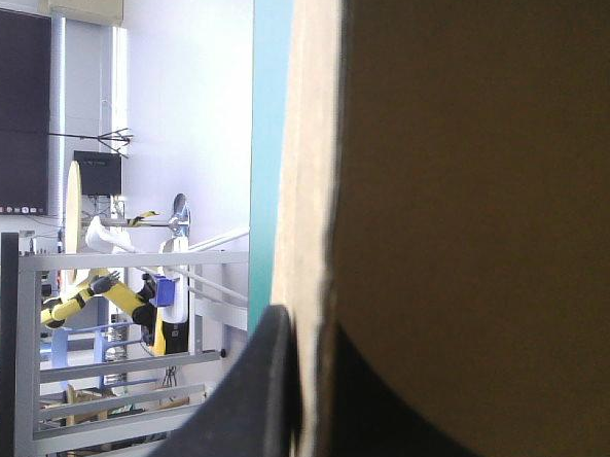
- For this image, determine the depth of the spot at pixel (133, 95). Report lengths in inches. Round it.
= 196
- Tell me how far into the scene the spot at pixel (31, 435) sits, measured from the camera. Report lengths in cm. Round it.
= 150
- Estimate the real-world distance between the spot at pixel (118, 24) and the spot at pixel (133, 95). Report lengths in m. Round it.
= 0.72
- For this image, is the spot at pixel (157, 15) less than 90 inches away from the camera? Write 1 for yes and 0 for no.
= 0
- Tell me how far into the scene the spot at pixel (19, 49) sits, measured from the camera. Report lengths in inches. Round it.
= 179
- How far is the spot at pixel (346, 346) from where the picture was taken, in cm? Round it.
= 10
